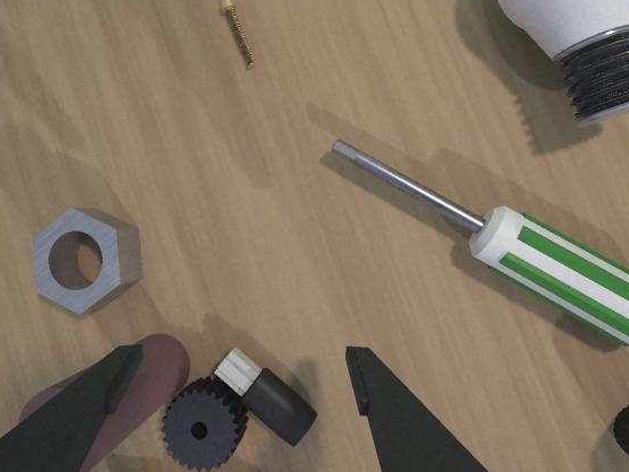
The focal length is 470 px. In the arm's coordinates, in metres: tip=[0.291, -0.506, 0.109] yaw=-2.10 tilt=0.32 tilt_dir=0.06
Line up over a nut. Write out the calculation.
Nut: pixel (64, 265)
Where the gripper would land: (274, 320)
Offset right in the picture ≈ -0.092 m
Offset up in the picture ≈ 0.021 m
Picture right, in the arm's axes = (cos(yaw), sin(yaw)) = (cos(-2.10), sin(-2.10)) = (-0.505, -0.863)
Picture up, in the arm's axes = (-sin(yaw), cos(yaw)) = (0.863, -0.505)
Move = offset right · picture right + offset up · picture up = -0.092 · (-0.505, -0.863) + 0.021 · (0.863, -0.505) = (0.065, 0.069) m
Target = tip + move = (0.291, -0.506) + (0.065, 0.069) = (0.356, -0.437) m
Length of the move = √(0.065² + 0.069²) = 0.095 m
Already lined up (within 0.02 m)? 0.095 ≥ 0.02, so no
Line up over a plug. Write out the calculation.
Plug: pixel (268, 396)
Where the gripper would land: (274, 320)
Offset right in the picture ≈ 0.001 m
Offset up in the picture ≈ -0.027 m
Picture right, in the arm's axes = (cos(yaw), sin(yaw)) = (cos(-2.10), sin(-2.10)) = (-0.505, -0.863)
Picture up, in the arm's axes = (-sin(yaw), cos(yaw)) = (0.863, -0.505)
Move = offset right · picture right + offset up · picture up = 0.001 · (-0.505, -0.863) + (-0.027) · (0.863, -0.505) = (-0.024, 0.013) m
Target = tip + move = (0.291, -0.506) + (-0.024, 0.013) = (0.267, -0.493) m
Length of the move = √((-0.024)² + 0.013²) = 0.027 m
Already lined up (within 0.02 m)? 0.027 ≥ 0.02, so no
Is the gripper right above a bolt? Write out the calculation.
Bolt: pixel (237, 29)
Where the gripper would land: (274, 320)
Offset right in the picture ≈ -0.017 m
Offset up in the picture ≈ 0.124 m
Picture right, in the arm's axes = (cos(yaw), sin(yaw)) = (cos(-2.10), sin(-2.10)) = (-0.505, -0.863)
Picture up, in the arm's axes = (-sin(yaw), cos(yaw)) = (0.863, -0.505)
Move = offset right · picture right + offset up · picture up = -0.017 · (-0.505, -0.863) + 0.124 · (0.863, -0.505) = (0.116, -0.048) m
Target = tip + move = (0.291, -0.506) + (0.116, -0.048) = (0.407, -0.554) m
Length of the move = √(0.116² + (-0.048)²) = 0.126 m
Lined up (within 0.02 m)? 0.126 ≥ 0.02, so no
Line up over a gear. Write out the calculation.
Gear: pixel (209, 410)
Where the gripper would land: (274, 320)
Offset right in the picture ≈ -0.022 m
Offset up in the picture ≈ -0.033 m
Picture right, in the arm's axes = (cos(yaw), sin(yaw)) = (cos(-2.10), sin(-2.10)) = (-0.505, -0.863)
Picture up, in the arm's axes = (-sin(yaw), cos(yaw)) = (0.863, -0.505)
Move = offset right · picture right + offset up · picture up = -0.022 · (-0.505, -0.863) + (-0.033) · (0.863, -0.505) = (-0.017, 0.036) m
Target = tip + move = (0.291, -0.506) + (-0.017, 0.036) = (0.274, -0.470) m
Length of the move = √((-0.017)² + 0.036²) = 0.040 m
Already lined up (within 0.02 m)? 0.040 ≥ 0.02, so no
